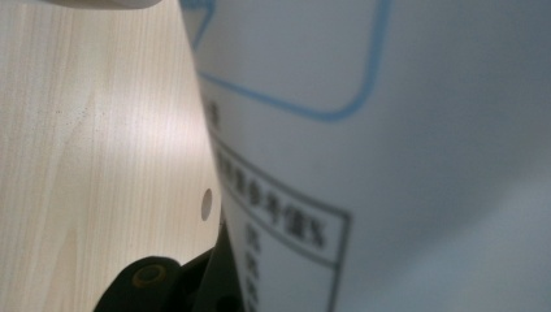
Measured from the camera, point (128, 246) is 225 mm away.
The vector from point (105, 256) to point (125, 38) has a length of 156 mm.
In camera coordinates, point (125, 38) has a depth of 199 mm.
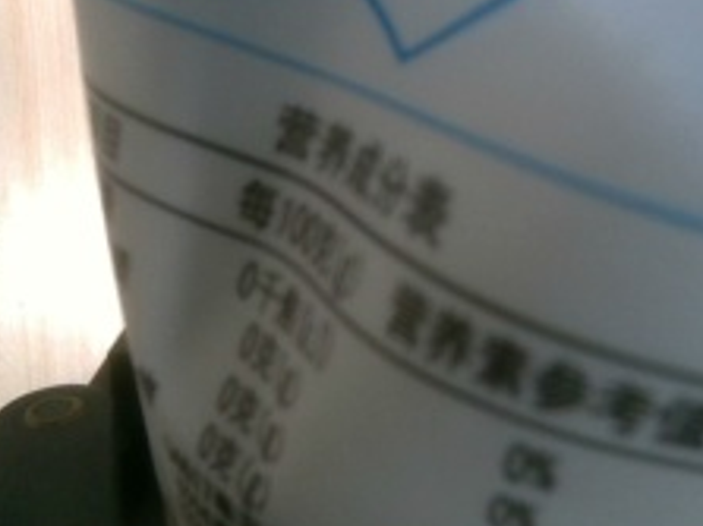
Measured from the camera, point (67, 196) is 211 mm away.
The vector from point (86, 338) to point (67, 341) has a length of 10 mm.
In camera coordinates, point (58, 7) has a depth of 216 mm.
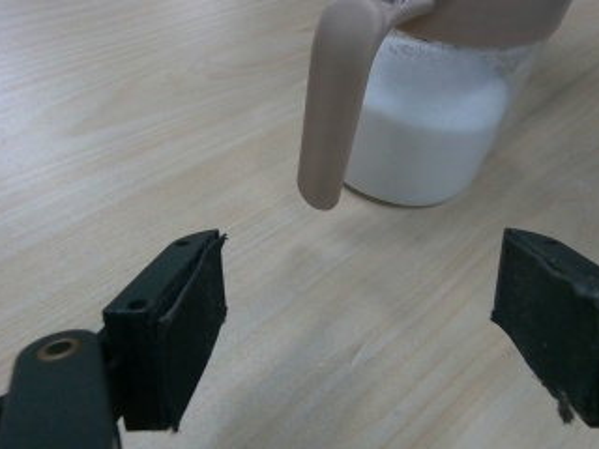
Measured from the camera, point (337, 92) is 112 mm away.
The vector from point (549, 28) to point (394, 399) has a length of 126 mm.
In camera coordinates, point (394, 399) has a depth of 127 mm.
